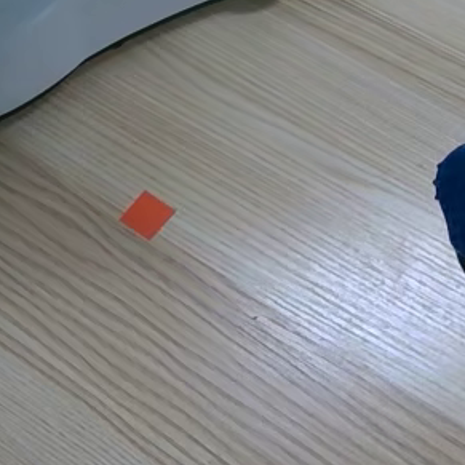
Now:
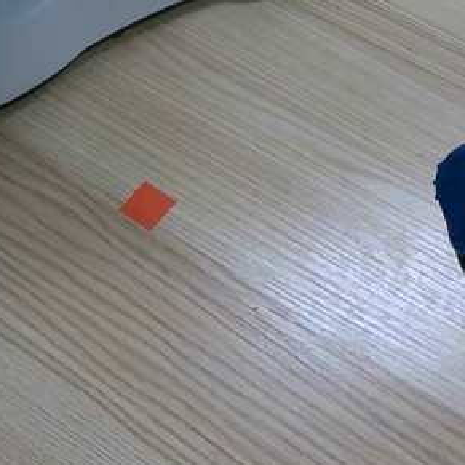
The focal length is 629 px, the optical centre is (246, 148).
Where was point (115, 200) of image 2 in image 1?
[115, 210]
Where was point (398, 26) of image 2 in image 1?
[397, 36]
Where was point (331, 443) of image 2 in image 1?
[331, 453]
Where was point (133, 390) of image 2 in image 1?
[133, 400]
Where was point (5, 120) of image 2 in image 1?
[6, 130]
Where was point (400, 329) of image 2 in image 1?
[399, 339]
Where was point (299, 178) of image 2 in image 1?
[298, 187]
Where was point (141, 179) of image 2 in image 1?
[141, 189]
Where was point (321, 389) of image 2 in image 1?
[321, 398]
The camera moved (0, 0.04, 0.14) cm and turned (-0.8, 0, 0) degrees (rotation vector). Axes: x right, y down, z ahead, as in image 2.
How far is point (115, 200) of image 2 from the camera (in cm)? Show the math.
Match in image 1: (115, 210)
Lens distortion: small
Without the rotation = (115, 210) rotated by (0.8, 0, 0) degrees = (115, 201)
Parallax in y = 201 - 200 = 1 px, too small to triangulate
Depth by eye ≈ 30.3 cm
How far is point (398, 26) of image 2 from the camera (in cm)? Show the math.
Match in image 1: (397, 36)
Lens distortion: small
Without the rotation = (397, 36) rotated by (0.8, 0, 0) degrees = (397, 27)
Parallax in x = 397 - 398 = -1 px, too small to triangulate
Depth by eye ≈ 37.8 cm
